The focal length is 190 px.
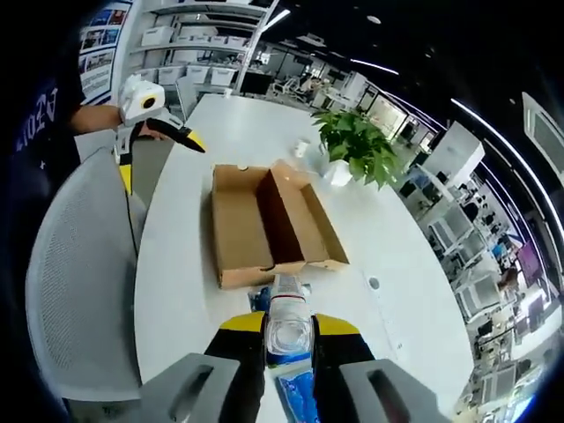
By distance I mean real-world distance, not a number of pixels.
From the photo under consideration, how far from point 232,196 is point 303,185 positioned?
233mm

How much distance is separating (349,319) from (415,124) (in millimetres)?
6519

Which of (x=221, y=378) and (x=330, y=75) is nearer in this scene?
(x=221, y=378)

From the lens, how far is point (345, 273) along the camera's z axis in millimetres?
477

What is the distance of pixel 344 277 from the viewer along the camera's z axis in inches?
18.37

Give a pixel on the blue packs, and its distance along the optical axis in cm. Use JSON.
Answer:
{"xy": [295, 388], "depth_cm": 22.3}

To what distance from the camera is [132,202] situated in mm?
313

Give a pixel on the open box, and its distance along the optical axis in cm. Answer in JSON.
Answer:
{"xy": [269, 225], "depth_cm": 47.4}

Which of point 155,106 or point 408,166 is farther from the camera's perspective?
point 408,166

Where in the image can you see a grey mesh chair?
(79,282)

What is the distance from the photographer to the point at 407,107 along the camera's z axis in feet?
13.497

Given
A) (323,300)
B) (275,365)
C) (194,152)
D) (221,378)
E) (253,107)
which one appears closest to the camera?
(221,378)

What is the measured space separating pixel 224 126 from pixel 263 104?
2.359ft

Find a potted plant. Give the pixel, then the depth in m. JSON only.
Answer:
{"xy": [357, 145], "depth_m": 0.582}

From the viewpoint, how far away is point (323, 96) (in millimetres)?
4711

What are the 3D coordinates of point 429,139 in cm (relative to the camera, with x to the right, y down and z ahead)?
(429.8, -273.0, 406.3)

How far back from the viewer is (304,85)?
4.534 metres

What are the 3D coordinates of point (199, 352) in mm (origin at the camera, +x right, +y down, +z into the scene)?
(-157, 217, 242)

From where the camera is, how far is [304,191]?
1.948 feet

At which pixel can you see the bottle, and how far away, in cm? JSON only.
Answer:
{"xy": [286, 322], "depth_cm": 9.9}

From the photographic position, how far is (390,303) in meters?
0.464

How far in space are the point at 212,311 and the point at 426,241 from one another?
1.018 meters
